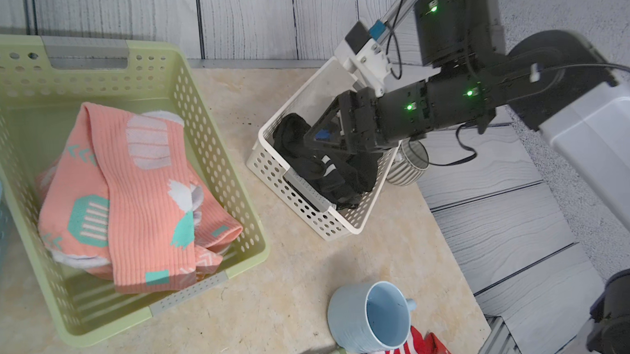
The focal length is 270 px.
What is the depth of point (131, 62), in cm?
34.4
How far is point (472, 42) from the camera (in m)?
0.25
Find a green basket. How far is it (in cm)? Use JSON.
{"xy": [32, 77], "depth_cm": 30.2}
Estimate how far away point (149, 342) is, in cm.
31.3
